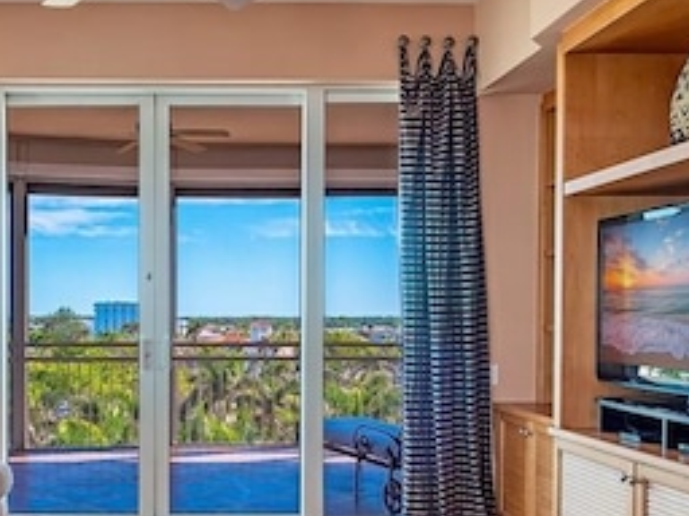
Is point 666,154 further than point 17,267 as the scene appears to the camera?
No

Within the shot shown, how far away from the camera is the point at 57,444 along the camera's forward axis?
4.71 metres

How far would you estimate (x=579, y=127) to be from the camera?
4.00m

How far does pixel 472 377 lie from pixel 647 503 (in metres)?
1.54

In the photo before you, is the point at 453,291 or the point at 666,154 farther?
the point at 453,291

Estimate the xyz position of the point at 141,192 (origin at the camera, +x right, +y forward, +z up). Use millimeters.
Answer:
(-1155, 4709, 375)

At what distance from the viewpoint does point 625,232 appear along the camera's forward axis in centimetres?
387

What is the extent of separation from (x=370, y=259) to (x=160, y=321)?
1.26 metres

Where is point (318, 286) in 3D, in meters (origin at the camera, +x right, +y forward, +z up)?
(-0.17, 4.88, -0.17)

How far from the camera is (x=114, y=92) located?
4.71 m

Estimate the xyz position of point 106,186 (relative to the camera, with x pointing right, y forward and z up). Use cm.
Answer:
(-137, 474, 41)

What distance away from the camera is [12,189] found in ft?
15.2

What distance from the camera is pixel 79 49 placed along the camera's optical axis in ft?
14.8

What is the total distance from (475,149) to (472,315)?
901mm

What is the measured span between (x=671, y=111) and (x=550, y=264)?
1.35m

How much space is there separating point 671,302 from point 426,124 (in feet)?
5.80

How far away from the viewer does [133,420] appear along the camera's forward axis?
4.68m

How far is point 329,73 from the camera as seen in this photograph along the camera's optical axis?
4.84 metres

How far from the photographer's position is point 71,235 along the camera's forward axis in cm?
468

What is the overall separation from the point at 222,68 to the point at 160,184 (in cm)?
71
